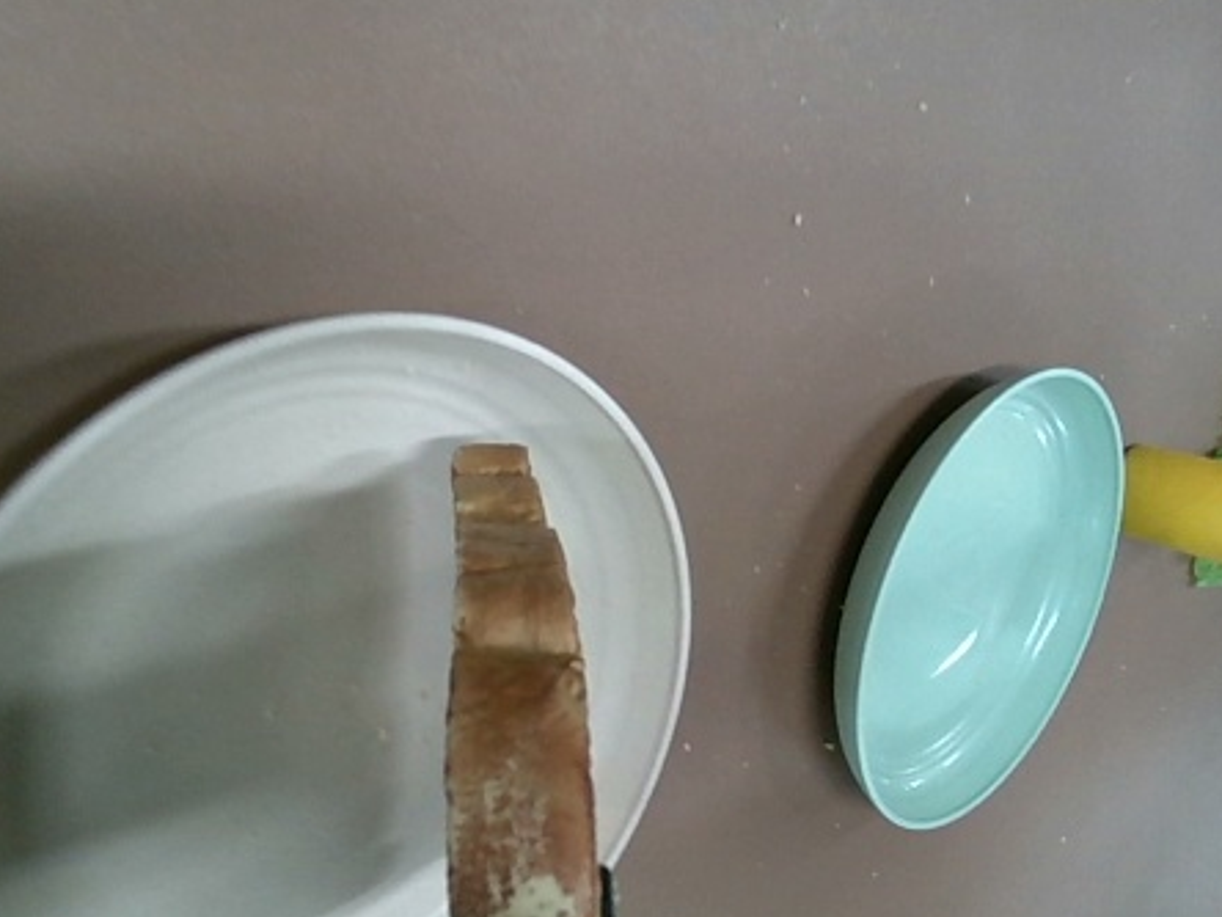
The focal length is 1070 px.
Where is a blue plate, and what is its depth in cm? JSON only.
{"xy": [992, 543], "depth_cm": 46.8}
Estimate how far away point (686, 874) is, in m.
0.389
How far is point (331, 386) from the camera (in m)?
0.228
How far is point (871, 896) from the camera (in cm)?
50.0
